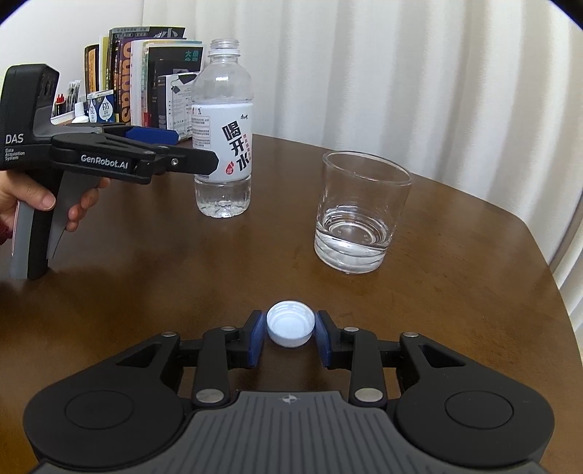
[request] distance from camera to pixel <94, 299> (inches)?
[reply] 6.5
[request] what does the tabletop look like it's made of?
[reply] Brown wood or wood laminate
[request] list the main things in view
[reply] bottle, glass, small white round object, books, pens, table, hand, black grippers
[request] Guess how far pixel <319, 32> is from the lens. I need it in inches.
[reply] 17.0
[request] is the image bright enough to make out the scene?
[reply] Yes, it's brightly lit, with light coming through the pale curtain or blinds at the back.
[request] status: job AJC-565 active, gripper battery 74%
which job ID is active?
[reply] The active job ID is AJC-565.
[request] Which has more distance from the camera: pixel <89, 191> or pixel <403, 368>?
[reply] pixel <89, 191>
